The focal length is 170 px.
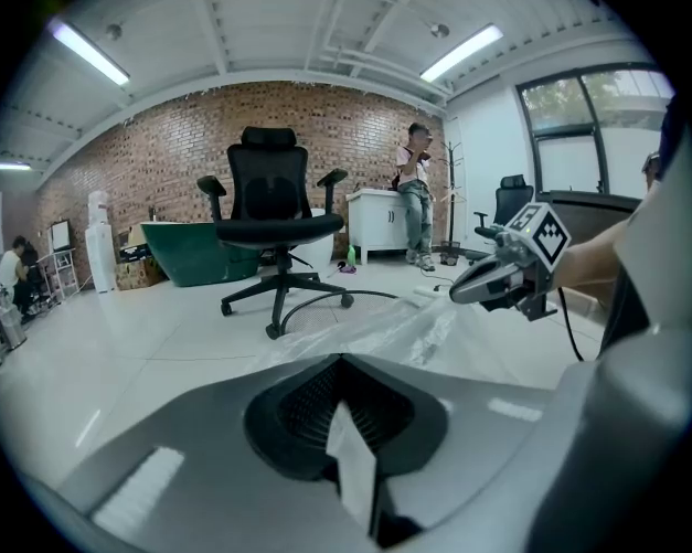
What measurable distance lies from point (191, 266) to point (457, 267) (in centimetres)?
257.9

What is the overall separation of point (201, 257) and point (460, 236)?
3299 mm

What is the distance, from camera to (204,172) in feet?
4.578

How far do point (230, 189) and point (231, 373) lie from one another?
6.536 feet

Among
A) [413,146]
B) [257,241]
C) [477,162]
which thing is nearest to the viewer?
[257,241]

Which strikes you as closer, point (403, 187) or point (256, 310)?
point (256, 310)

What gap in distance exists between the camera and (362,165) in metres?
1.947

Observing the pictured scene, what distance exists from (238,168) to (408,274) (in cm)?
150.7

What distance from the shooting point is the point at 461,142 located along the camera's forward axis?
1.915 meters

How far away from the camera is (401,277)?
4.441 feet

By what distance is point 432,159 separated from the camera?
2208 millimetres

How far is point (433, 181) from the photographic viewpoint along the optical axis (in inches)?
90.73

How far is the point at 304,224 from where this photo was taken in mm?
583

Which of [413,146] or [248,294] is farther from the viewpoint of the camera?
[413,146]

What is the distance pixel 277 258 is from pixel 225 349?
44.9 centimetres

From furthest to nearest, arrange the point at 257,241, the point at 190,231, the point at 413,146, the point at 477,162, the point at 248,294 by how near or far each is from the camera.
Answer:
the point at 477,162 > the point at 413,146 > the point at 190,231 > the point at 248,294 > the point at 257,241

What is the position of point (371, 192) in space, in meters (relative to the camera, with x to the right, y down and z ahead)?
(0.259, -0.855, 1.585)

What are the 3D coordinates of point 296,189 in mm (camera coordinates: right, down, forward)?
(-312, -551, 958)

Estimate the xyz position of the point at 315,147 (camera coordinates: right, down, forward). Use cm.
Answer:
(-37.2, -157.8, 171.8)

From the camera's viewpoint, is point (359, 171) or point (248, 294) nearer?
point (248, 294)

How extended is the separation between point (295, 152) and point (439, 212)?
96.17 inches

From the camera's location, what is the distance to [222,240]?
0.479m

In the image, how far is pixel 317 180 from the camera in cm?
183.9
